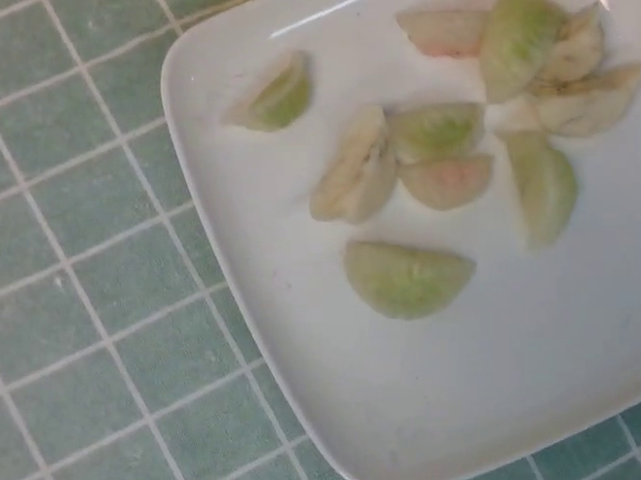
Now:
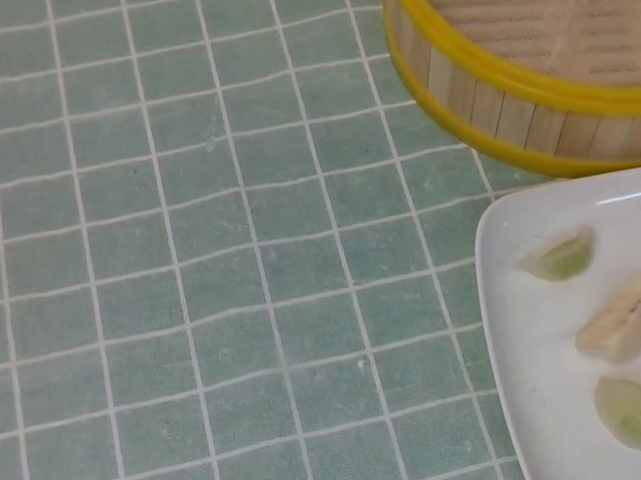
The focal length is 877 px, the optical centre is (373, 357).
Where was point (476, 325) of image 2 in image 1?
[189, 205]
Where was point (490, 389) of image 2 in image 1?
[221, 283]
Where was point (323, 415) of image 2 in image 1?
[26, 357]
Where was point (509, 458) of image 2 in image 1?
[259, 360]
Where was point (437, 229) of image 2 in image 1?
[116, 84]
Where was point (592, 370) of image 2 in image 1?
[336, 236]
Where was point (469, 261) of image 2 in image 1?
[162, 122]
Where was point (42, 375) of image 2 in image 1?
out of view
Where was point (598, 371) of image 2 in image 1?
[342, 235]
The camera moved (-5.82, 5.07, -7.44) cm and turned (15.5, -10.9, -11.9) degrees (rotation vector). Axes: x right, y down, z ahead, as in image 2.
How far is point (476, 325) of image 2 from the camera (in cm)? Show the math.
In image 1: (189, 205)
Lens distortion: small
With the camera's turn undone = (189, 205) rotated by (-15.5, 10.9, 11.9) degrees = (369, 427)
Shift in x = 369 - 476 = -107 px
Pixels from centre = 369 - 373 = -4 px
Depth = (focal length · move right - pixels from centre · move ahead) / shift = (877 · (-5.82) - (-4) · (-7.44)) / (-107) = (-5104.14 - 29.76) / (-107) = -5133.9 / (-107) = 48.0 cm
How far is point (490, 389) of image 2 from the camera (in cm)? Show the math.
In image 1: (221, 283)
Lens distortion: small
With the camera's turn undone = (221, 283) rotated by (-15.5, 10.9, 11.9) degrees = (382, 508)
Shift in y = 508 - 389 = 119 px
Pixels from centre = 508 - 357 = 151 px
Depth = (focal length · move down - pixels from centre · move ahead) / shift = (877 · 5.07 - 151 · (-7.44)) / 119 = (4446.39 - (-1123.44)) / 119 = 5569.83 / 119 = 46.8 cm
